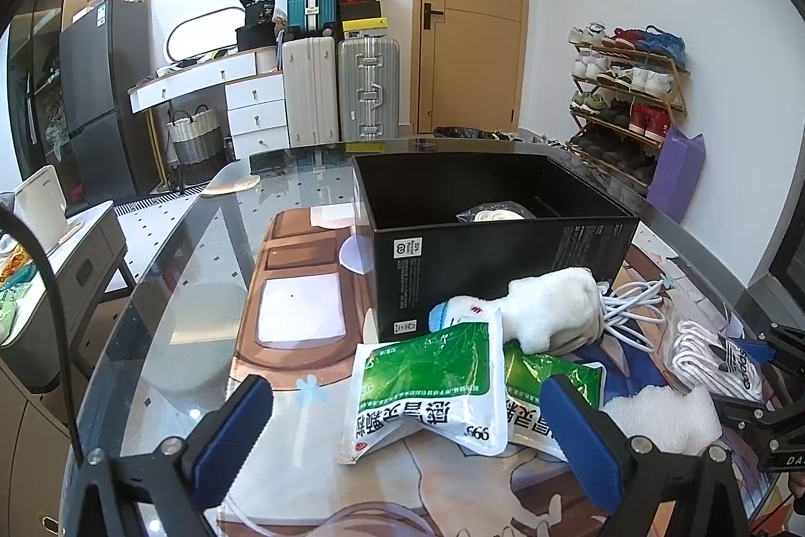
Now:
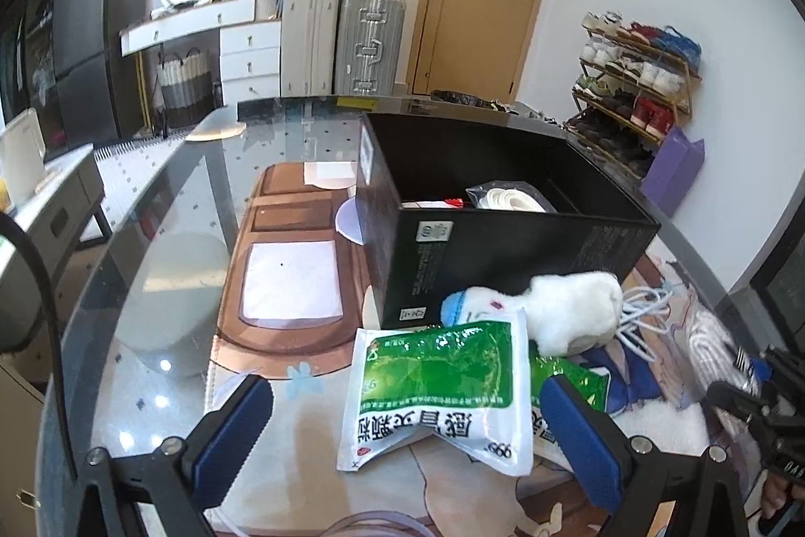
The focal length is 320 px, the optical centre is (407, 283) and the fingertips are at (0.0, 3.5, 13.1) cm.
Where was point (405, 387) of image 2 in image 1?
[394, 386]
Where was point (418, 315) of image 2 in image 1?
[411, 328]
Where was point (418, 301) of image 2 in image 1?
[408, 314]
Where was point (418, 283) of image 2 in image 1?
[404, 297]
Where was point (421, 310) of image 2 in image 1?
[412, 322]
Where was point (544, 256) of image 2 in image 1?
[526, 263]
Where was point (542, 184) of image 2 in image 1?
[530, 201]
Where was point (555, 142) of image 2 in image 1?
[538, 159]
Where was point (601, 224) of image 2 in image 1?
[573, 224]
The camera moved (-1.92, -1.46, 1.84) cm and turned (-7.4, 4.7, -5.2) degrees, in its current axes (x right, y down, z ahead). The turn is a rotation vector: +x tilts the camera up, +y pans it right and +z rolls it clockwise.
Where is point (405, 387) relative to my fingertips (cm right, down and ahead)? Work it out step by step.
Same point in image 1: (394, 386)
Lens distortion: small
Corrected for the turn = (394, 386) rotated by (7.4, -4.7, 5.2) degrees = (361, 340)
Disparity in y = 340 - 387 = -47 px
Pixels from centre = 340 - 283 = 57 px
Depth = (focal length * move down - pixels from centre * move ahead) / disparity = (320 * (-1.46) - 57 * 1.84) / (-47) = (-467.2 - 104.88) / (-47) = -572.08 / (-47) = 12.2 cm
Right of the camera = (x - centre x) * depth / focal length = (405 - 407) * 12.2 / 320 = -0.1 cm
Down from the camera = (y - centre y) * depth / focal length = (387 - 283) * 12.2 / 320 = 4.0 cm
Offset = (right, down, depth) - fingertips = (-0.1, 4.0, 12.2) - (0.0, 3.5, 13.1) = (-0.1, 0.5, -0.9) cm
Would the fingertips close on that exact spot? yes
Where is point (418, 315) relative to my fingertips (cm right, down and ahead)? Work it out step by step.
Same point in image 1: (411, 328)
Lens distortion: small
Corrected for the turn = (411, 328) rotated by (7.4, -4.7, 5.2) degrees = (383, 285)
Disparity in x = 383 - 418 = -35 px
Pixels from centre = 383 - 407 = -24 px
Depth = (focal length * move right - pixels from centre * move ahead) / disparity = (320 * (-1.92) - (-24) * 1.84) / (-35) = (-614.4 - (-44.16)) / (-35) = -570.24 / (-35) = 16.3 cm
Right of the camera = (x - centre x) * depth / focal length = (418 - 407) * 16.3 / 320 = 0.6 cm
Down from the camera = (y - centre y) * depth / focal length = (315 - 283) * 16.3 / 320 = 1.6 cm
Offset = (right, down, depth) - fingertips = (0.6, 1.6, 16.3) - (0.0, 3.5, 13.1) = (0.6, -1.9, 3.2) cm
Would the fingertips close on that exact spot? no
